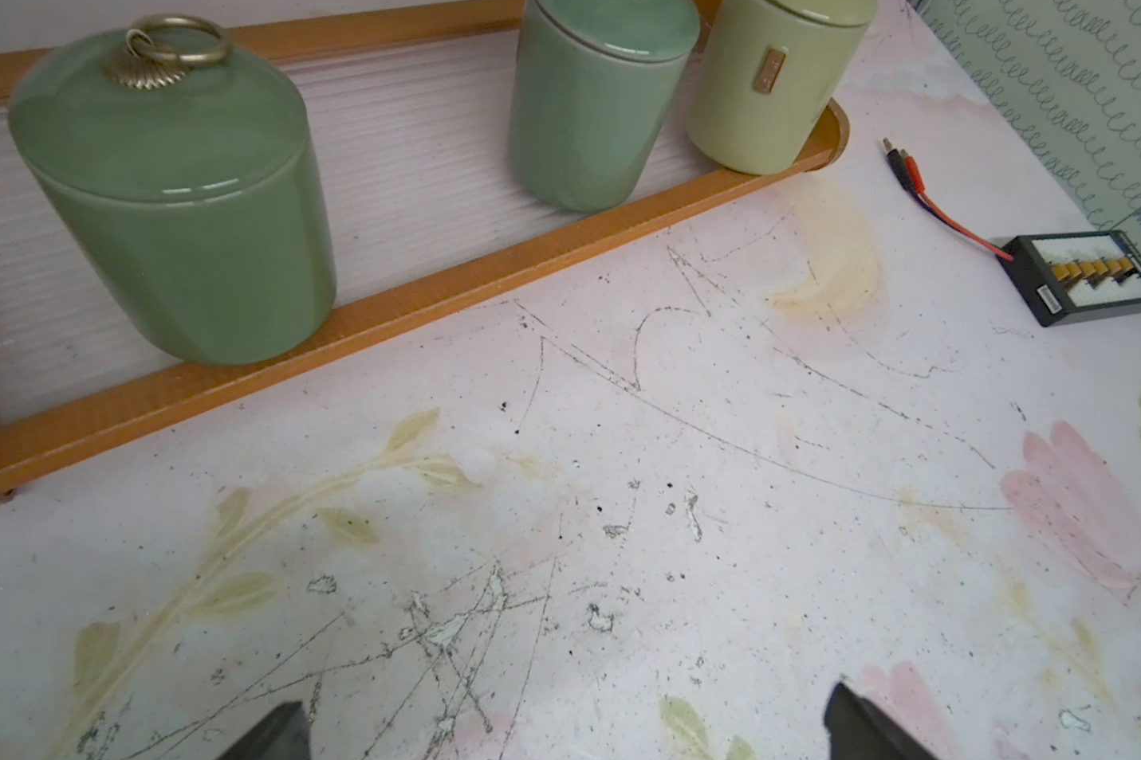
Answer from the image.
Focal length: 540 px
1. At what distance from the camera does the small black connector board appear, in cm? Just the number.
40.8
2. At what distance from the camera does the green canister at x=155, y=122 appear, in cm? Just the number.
14.6
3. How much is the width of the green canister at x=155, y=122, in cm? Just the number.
7.6
